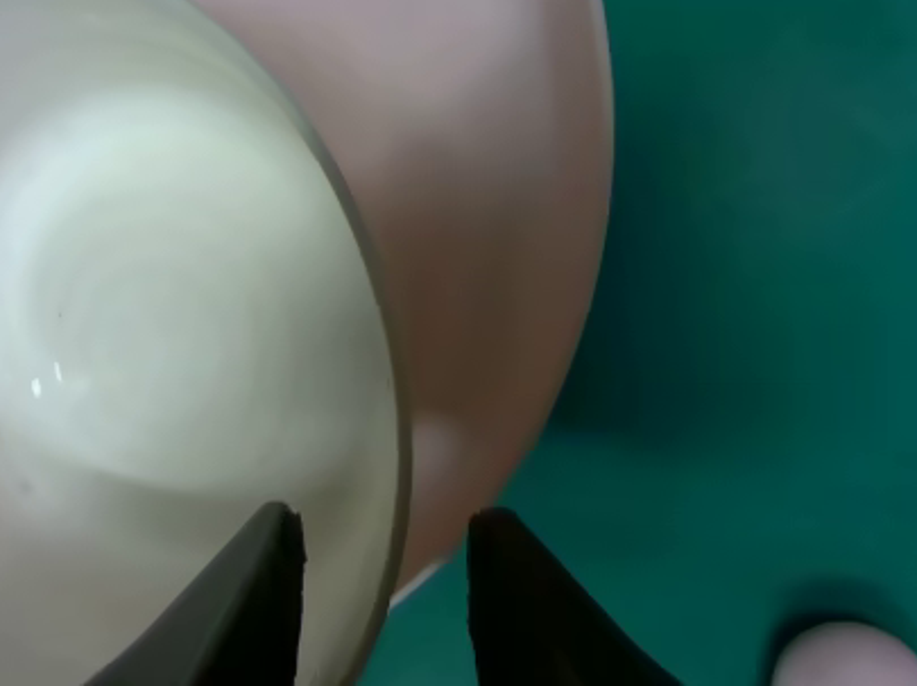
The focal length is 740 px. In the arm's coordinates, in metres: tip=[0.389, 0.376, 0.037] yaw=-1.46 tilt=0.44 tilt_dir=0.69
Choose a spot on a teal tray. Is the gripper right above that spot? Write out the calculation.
Teal tray: at (813, 449)
Spot straight below the gripper: (431, 465)
Gap right in the image ≈ 0.061 m
Gap up in the image ≈ 0.007 m
Image right, in the arm's axes = (cos(yaw), sin(yaw)) = (cos(-1.46), sin(-1.46)) = (0.111, -0.994)
Image up, in the arm's axes = (-sin(yaw), cos(yaw)) = (0.994, 0.111)
Move = gap right · image right + gap up · image up = 0.061 · (0.111, -0.994) + 0.007 · (0.994, 0.111) = (0.014, -0.060) m
New position = tip + move = (0.389, 0.376) + (0.014, -0.060) = (0.403, 0.316) m
Length of the move = √(0.014² + (-0.060)²) = 0.062 m
Lined up (within 0.02 m)? 0.062 ≥ 0.02, so no
